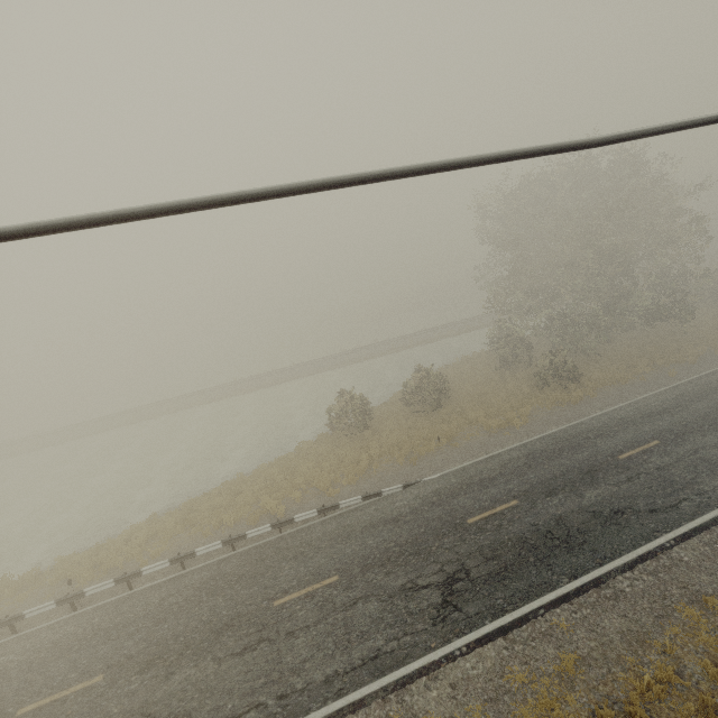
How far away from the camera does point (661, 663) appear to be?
831cm

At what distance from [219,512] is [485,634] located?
13.2 m

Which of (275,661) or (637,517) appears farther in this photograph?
(637,517)

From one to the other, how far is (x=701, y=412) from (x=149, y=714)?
24.2 m

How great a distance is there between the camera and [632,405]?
19.4 meters

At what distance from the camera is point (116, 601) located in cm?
1375

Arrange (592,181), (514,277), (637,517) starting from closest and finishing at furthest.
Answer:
(637,517), (592,181), (514,277)

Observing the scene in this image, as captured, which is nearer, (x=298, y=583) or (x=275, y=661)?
(x=275, y=661)

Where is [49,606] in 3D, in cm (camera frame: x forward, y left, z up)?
(1334, 1149, -919)

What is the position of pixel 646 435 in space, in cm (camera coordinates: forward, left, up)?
(1633, -1309, -350)

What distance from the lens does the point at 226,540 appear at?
14727mm

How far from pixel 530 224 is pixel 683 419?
16.0m

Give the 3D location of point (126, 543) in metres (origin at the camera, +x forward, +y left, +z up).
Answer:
(17.97, 11.65, -9.24)

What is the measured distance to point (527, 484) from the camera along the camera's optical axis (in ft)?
49.0

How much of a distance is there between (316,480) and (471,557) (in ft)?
29.9

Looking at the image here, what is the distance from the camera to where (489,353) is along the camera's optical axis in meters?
34.3

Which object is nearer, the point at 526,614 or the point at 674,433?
the point at 526,614

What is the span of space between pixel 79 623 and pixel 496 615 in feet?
47.8

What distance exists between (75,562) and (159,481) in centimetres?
849

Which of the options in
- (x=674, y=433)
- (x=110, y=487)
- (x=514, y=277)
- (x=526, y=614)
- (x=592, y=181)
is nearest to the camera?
(x=526, y=614)
